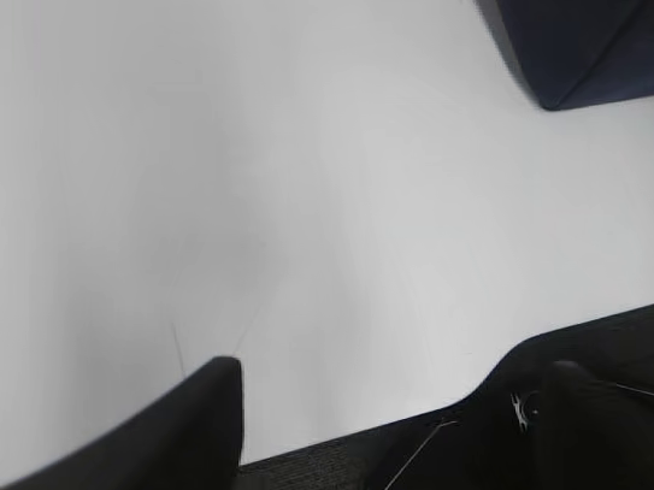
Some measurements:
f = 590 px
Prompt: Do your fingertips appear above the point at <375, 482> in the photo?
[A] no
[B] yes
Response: B

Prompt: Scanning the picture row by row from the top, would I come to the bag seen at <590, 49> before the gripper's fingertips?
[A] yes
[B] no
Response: A

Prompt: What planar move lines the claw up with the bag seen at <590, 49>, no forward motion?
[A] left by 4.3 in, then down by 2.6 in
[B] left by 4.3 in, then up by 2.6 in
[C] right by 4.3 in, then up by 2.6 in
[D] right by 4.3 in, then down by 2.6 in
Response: C

